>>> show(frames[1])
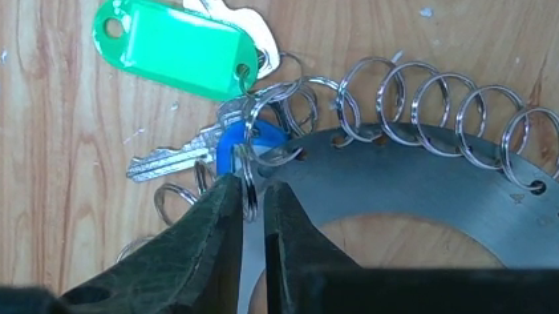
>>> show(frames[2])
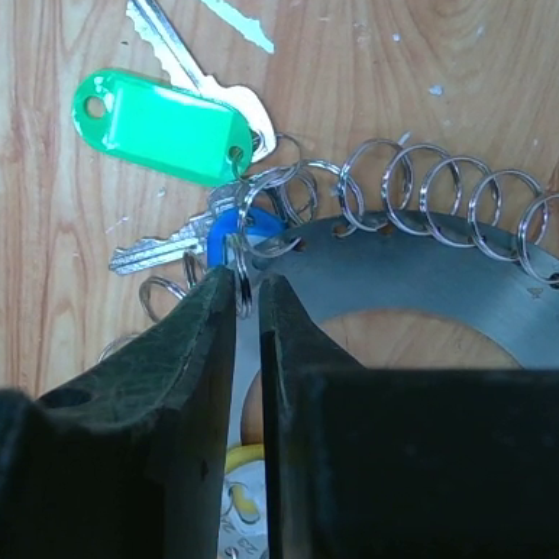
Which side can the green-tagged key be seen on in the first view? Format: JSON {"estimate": "left"}
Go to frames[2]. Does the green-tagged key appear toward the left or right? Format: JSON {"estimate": "left"}
